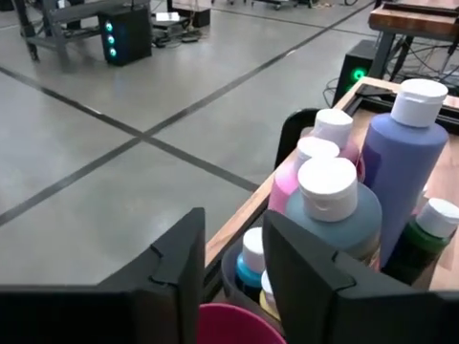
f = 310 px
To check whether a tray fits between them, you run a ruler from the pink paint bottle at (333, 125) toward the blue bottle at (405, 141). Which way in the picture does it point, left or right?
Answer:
Right
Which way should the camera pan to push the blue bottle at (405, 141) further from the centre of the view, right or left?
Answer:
Left
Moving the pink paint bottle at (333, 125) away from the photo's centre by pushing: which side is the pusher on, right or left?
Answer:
Left
